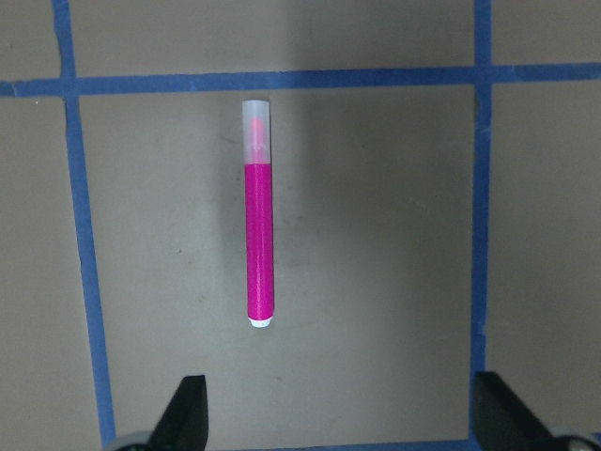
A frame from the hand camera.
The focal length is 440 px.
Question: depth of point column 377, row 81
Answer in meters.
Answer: ~0.252 metres

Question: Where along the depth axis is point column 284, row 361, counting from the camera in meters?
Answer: ~0.286 metres

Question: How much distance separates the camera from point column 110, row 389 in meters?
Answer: ~0.293 metres

